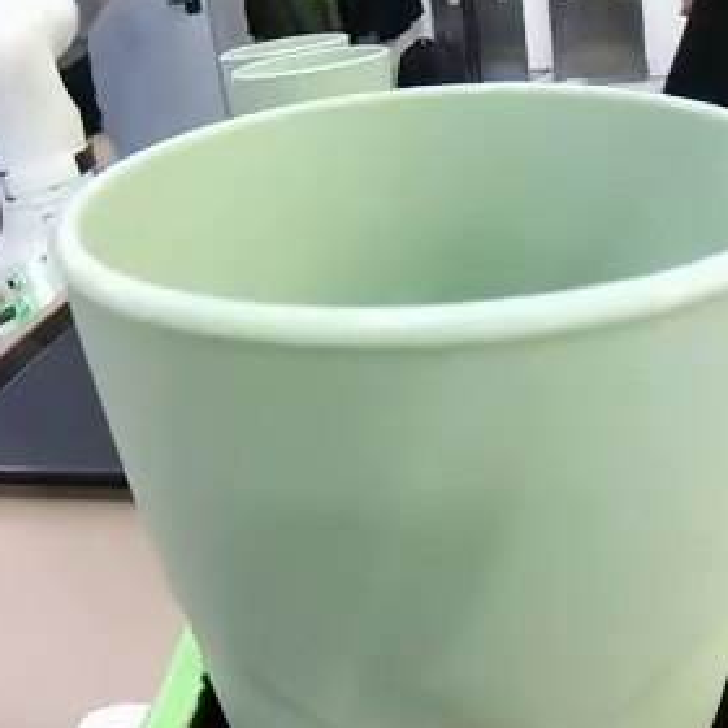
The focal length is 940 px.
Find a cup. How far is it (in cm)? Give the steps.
Pixel: (341, 68)
Edges: (229, 90), (391, 62)
Span in the image = sqrt((391 - 229)**2 + (90 - 62)**2) = 164 px
Physical span ~ 8.6 cm
Depth = focal length * physical span / span in the image = 940 * 8.6 / 164 = 49.3 cm
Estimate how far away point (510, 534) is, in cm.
7.1
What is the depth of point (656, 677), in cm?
8.7
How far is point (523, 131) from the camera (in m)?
0.124
